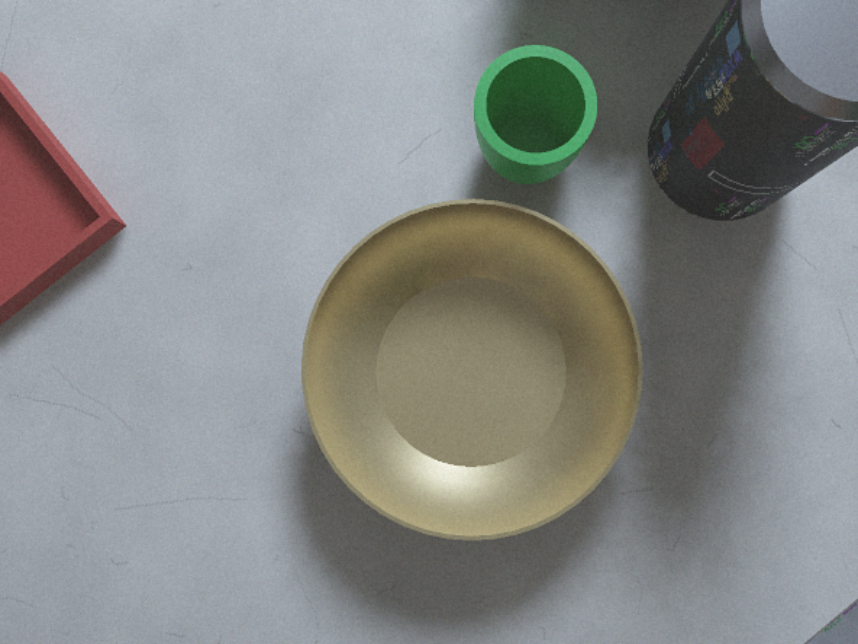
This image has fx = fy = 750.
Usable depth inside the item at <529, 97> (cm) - 4.4 cm
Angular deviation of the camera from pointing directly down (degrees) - 7 deg
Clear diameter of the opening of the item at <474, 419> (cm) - 13.1 cm
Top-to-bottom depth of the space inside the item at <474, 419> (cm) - 3.3 cm
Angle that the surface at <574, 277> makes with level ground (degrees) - 52 deg
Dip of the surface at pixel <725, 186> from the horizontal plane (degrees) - 90 deg
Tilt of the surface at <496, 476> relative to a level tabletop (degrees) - 37 deg
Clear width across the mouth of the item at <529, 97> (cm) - 3.9 cm
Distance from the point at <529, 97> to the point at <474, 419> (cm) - 14.1 cm
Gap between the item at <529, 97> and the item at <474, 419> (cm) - 1.3 cm
